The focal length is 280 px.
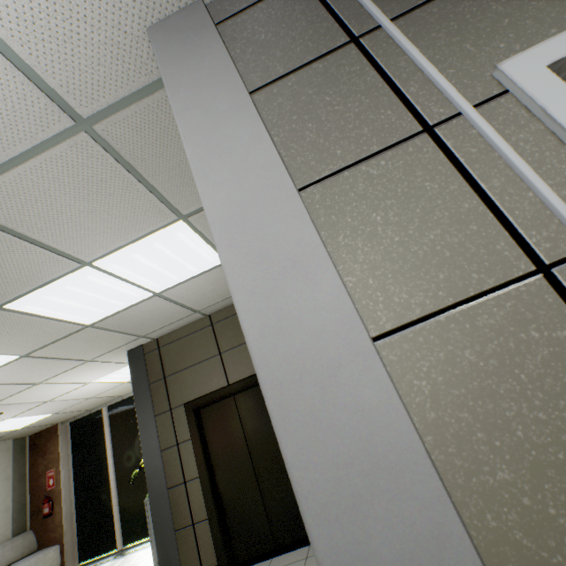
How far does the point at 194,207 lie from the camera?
2443 mm

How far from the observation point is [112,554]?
21.0 feet

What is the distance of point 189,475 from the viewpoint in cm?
400

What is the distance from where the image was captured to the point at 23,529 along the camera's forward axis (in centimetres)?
690

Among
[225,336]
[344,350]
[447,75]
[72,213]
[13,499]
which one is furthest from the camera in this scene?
[13,499]

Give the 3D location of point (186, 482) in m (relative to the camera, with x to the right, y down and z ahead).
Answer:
(-1.36, 2.81, 3.99)

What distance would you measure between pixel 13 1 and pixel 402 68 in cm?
153

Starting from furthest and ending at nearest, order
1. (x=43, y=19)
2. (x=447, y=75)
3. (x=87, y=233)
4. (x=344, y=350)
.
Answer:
(x=87, y=233)
(x=43, y=19)
(x=447, y=75)
(x=344, y=350)

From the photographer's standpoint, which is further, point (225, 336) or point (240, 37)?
point (225, 336)

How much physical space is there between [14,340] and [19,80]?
125 inches

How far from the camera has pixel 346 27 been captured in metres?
1.06

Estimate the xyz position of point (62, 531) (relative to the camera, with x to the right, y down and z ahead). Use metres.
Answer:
(-5.31, 6.00, 6.82)

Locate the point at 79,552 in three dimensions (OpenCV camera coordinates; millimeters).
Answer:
(-4865, 6427, 6754)

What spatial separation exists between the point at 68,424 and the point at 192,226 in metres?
8.51

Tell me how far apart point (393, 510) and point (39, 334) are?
4.20 meters

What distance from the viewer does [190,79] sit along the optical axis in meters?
1.13

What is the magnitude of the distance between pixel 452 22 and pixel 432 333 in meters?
1.06

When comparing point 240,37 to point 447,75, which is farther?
point 240,37

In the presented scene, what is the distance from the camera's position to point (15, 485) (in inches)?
280

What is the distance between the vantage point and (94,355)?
4488mm

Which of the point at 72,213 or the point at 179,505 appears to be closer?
the point at 72,213

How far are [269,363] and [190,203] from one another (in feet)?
6.68

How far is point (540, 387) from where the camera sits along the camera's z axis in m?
0.59
